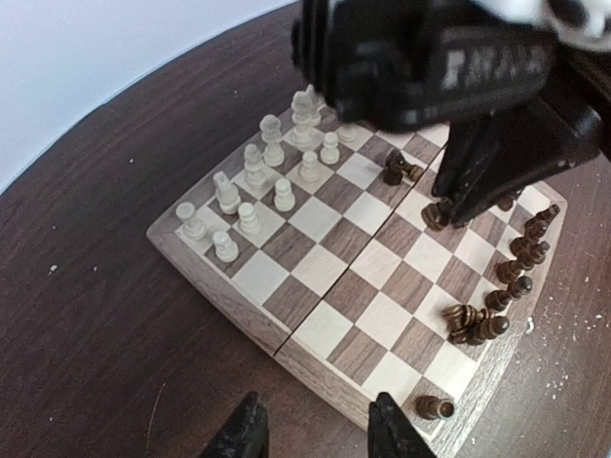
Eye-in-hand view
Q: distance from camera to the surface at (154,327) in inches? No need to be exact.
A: about 9 inches
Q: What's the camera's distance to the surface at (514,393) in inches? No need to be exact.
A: about 8 inches
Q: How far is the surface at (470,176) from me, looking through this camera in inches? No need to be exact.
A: about 5 inches
